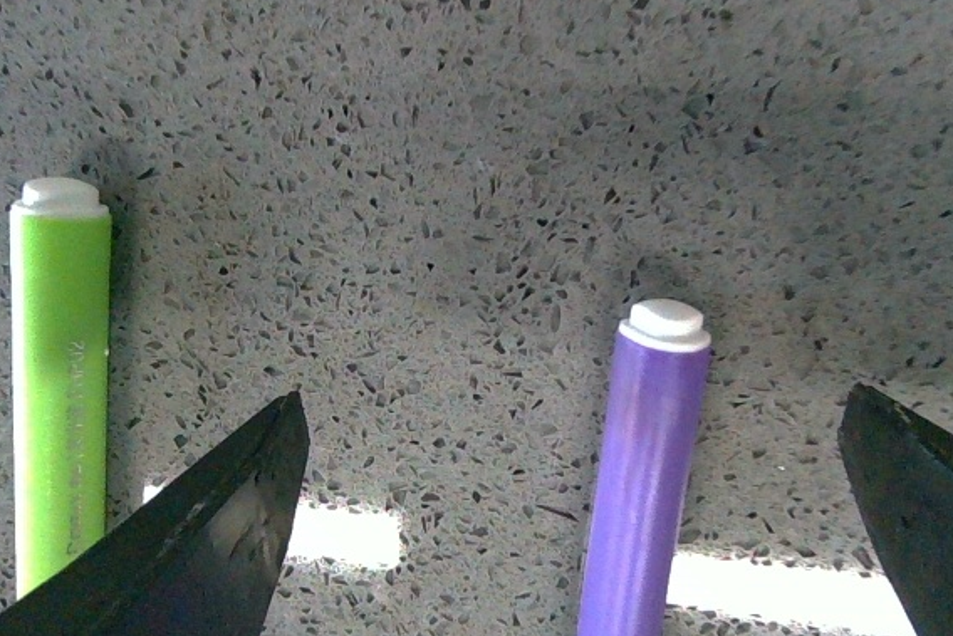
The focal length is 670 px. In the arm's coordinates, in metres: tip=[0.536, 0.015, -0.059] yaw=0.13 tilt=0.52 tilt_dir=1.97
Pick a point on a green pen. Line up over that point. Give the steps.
Green pen: at (59, 400)
Going straight down, the gripper lands at: (567, 390)
Error right in the picture ≈ -0.097 m
Error up in the picture ≈ -0.006 m
Picture right, in the arm's axes = (cos(yaw), sin(yaw)) = (cos(0.13), sin(0.13)) = (0.992, 0.130)
Picture up, in the arm's axes = (-sin(yaw), cos(yaw)) = (-0.130, 0.992)
Move = error right × picture right + error up × picture up = -0.097 × (0.992, 0.130) + (-0.006) × (-0.130, 0.992) = (-0.095, -0.019) m
Target = tip + move = (0.536, 0.015) + (-0.095, -0.019) = (0.441, -0.004) m
Distance to move = √((-0.095)² + (-0.019)²) = 0.097 m
Lined up already (within 0.02 m)? 0.097 ≥ 0.02, so no
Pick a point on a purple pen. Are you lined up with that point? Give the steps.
Purple pen: at (643, 502)
Going straight down, the gripper lands at: (567, 390)
Error right in the picture ≈ 0.013 m
Error up in the picture ≈ -0.017 m
Picture right, in the arm's axes = (cos(yaw), sin(yaw)) = (cos(0.13), sin(0.13)) = (0.992, 0.130)
Picture up, in the arm's axes = (-sin(yaw), cos(yaw)) = (-0.130, 0.992)
Move = error right × picture right + error up × picture up = 0.013 × (0.992, 0.130) + (-0.017) × (-0.130, 0.992) = (0.015, -0.015) m
Target = tip + move = (0.536, 0.015) + (0.015, -0.015) = (0.551, 0.000) m
Distance to move = √(0.015² + (-0.015)²) = 0.021 m
Lined up (within 0.02 m)? 0.021 ≥ 0.02, so no
